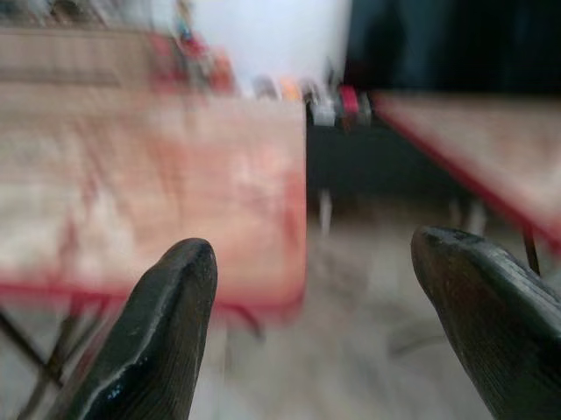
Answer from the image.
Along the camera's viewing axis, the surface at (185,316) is 0.072 meters out.
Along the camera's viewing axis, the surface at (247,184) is 0.332 meters out.
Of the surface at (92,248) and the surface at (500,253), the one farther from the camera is the surface at (92,248).
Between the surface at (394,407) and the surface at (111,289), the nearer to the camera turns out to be the surface at (111,289).
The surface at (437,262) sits 0.089 meters from the camera.
